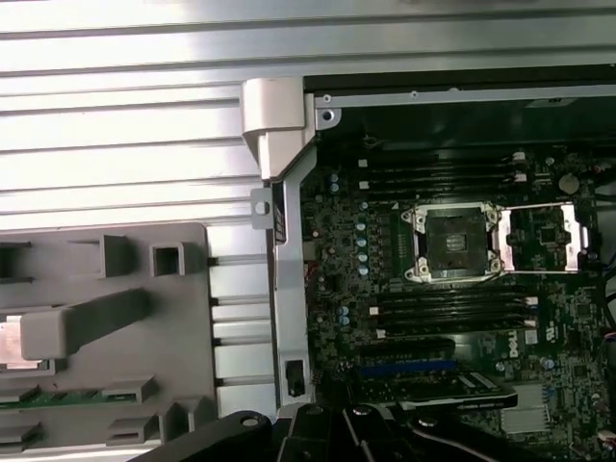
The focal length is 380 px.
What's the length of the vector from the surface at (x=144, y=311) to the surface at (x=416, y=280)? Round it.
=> 26 cm
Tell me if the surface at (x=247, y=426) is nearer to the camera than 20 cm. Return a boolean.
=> True
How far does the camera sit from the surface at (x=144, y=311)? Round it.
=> 37 cm
